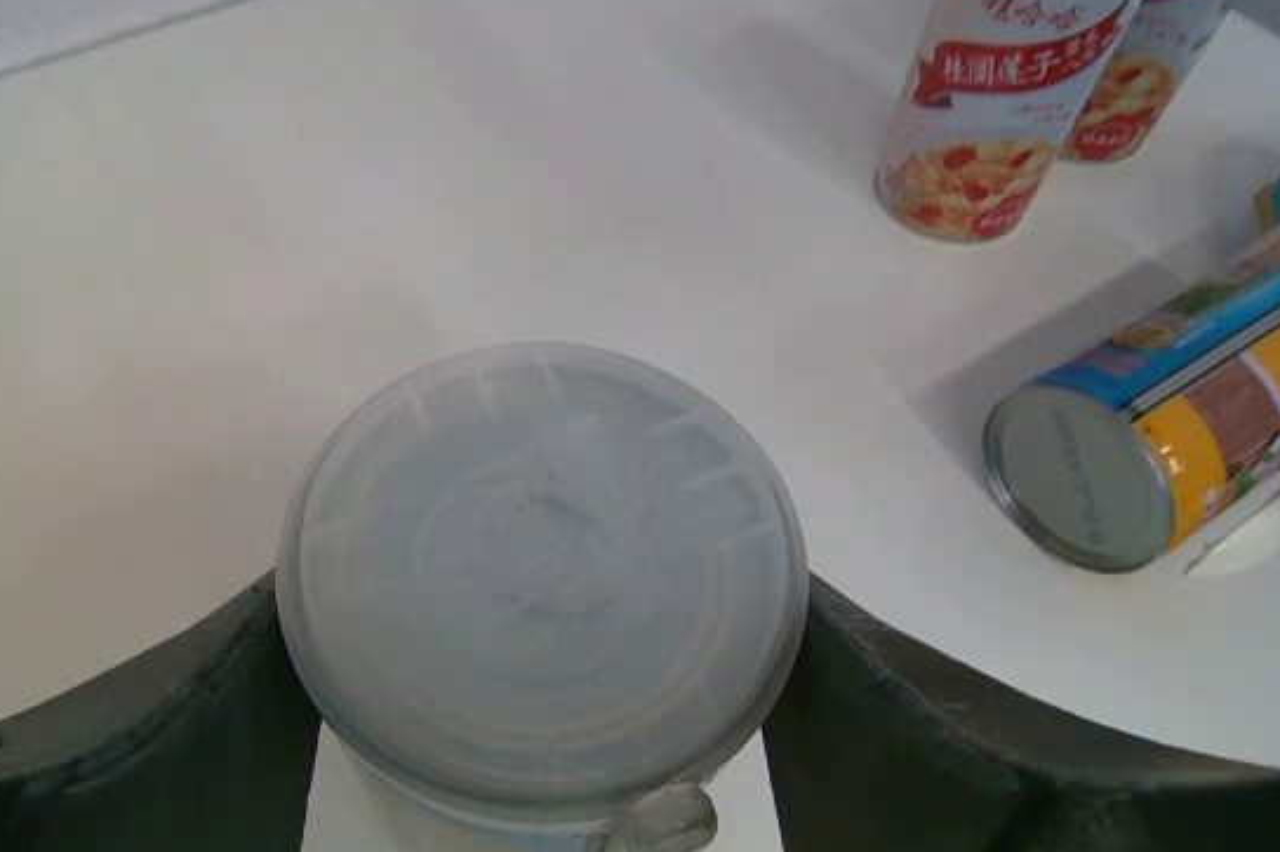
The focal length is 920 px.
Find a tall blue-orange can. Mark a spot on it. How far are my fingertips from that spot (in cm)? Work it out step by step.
Where the fingertips would meet: pixel (541, 577), depth ≈ 14.9 cm
Tall blue-orange can: pixel (1172, 403), depth ≈ 25.5 cm
Forward = object depth − fingertip depth = 25.5 − 14.9 = 10.6 cm
Right of the fingertips ≈ 17.6 cm
Down from the fingertips ≈ -3.5 cm
Straight-line distance = √(forward² + right² + down²) = √(10.6² + 17.6² + (-3.5)²) = 20.8 cm
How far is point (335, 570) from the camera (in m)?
0.108
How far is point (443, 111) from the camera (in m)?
0.428
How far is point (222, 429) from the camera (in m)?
0.332
